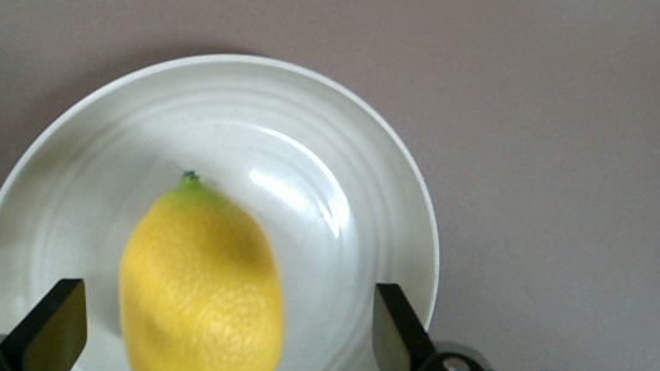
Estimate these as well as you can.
**Question:** How distant is the white plate at [270, 131] from the gripper fingertips? Answer in a sentence.
**Answer:** The white plate at [270, 131] lies roughly 8.2 centimeters from the fingertips.

**Question:** Looking at this frame, how far are the fingertips from the lemon at [200, 280]? Tell me briefly.
**Answer:** Distance from the fingertips to the lemon at [200, 280]: 1.4 centimeters.

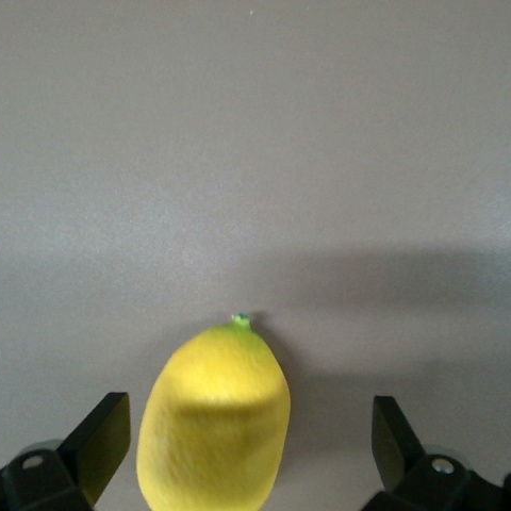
**Question:** How distant is the lemon at [214, 426] from the gripper fingertips? Answer in a sentence.
**Answer:** The lemon at [214, 426] lies roughly 1.5 centimeters from the fingertips.

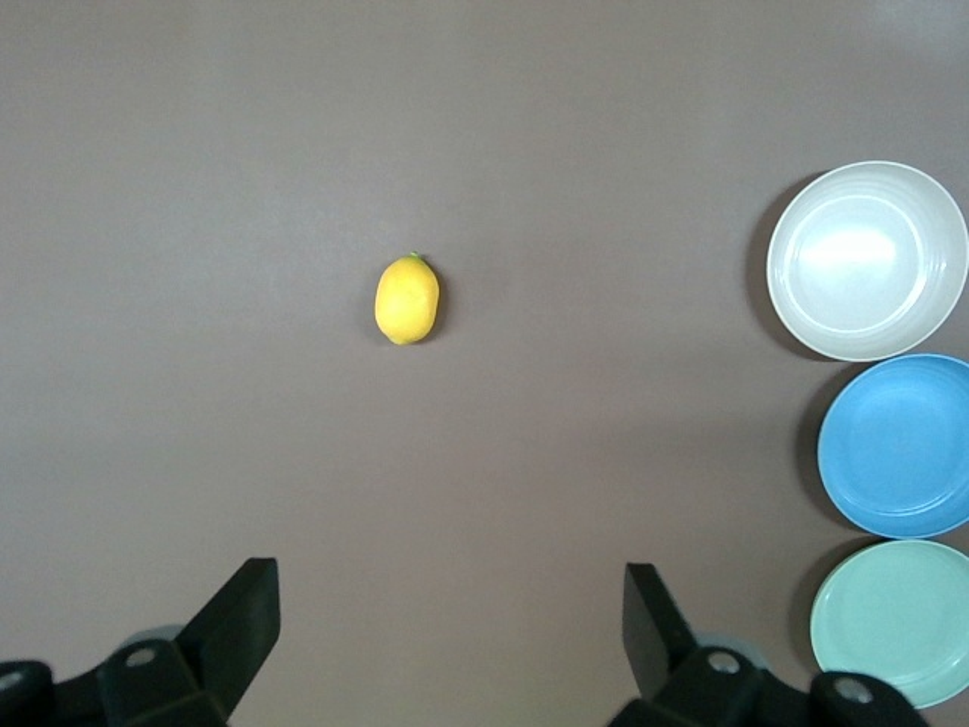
**Question:** How distant is the lemon at [409, 291] from the gripper fingertips? Answer in a sentence.
**Answer:** The lemon at [409, 291] lies roughly 43.6 centimeters from the fingertips.

